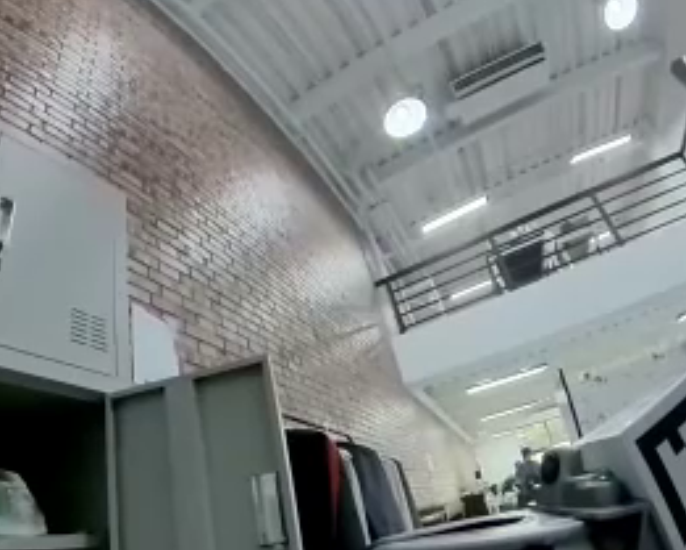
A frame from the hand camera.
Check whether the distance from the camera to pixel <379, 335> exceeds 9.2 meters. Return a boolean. False
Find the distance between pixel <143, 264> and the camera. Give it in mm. Roughly 1357 millimeters
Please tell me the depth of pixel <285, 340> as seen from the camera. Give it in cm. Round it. Roughly 216 centimeters
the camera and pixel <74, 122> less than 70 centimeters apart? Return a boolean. False
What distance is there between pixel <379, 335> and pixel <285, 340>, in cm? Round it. Roughly 212 centimeters
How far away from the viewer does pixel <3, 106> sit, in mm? Roughly 1059 millimeters
